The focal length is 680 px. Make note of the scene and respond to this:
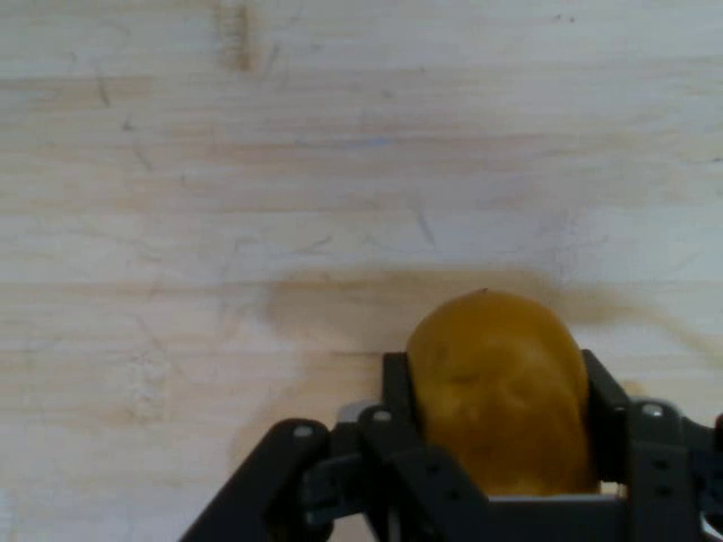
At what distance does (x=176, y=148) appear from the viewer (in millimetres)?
242

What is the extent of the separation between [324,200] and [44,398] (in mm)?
121

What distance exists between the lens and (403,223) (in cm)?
23.5

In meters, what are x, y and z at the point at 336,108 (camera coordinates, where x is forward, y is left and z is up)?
(0.238, 0.009, 0.056)

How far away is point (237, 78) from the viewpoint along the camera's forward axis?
0.791 ft

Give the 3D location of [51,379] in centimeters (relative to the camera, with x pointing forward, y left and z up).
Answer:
(24.4, 11.0, -3.9)

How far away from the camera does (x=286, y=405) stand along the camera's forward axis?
0.24 metres

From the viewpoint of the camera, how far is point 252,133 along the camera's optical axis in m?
0.24

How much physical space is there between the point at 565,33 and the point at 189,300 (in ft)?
0.52

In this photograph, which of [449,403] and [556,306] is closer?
[449,403]

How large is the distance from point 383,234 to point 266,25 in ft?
0.28

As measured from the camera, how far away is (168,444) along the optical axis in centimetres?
24.0

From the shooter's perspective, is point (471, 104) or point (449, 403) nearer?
point (449, 403)

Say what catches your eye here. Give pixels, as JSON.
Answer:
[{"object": "yellow-brown potato", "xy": [502, 390]}]

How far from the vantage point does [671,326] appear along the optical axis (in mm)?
227

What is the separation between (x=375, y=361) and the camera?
23.4 cm

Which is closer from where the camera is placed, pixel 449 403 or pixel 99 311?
pixel 449 403

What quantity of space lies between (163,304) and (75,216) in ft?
0.15
